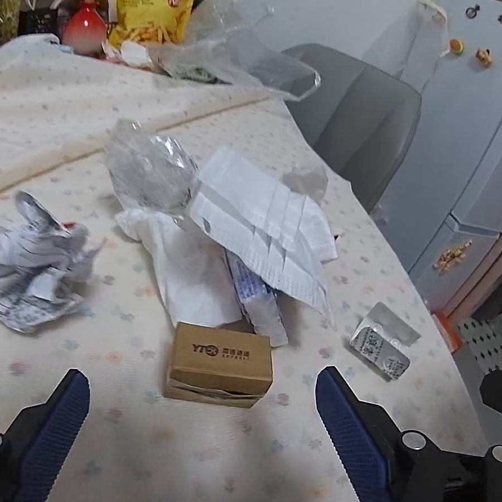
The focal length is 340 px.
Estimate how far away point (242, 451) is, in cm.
15.1
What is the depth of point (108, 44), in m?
0.637
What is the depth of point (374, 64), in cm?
95.4
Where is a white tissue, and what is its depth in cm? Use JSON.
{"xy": [187, 271], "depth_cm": 19.6}
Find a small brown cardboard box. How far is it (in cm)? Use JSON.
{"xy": [218, 363], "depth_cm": 14.9}
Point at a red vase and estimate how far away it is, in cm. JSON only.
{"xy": [84, 28], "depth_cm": 57.5}
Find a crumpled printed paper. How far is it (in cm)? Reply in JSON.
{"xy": [31, 265], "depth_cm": 14.2}
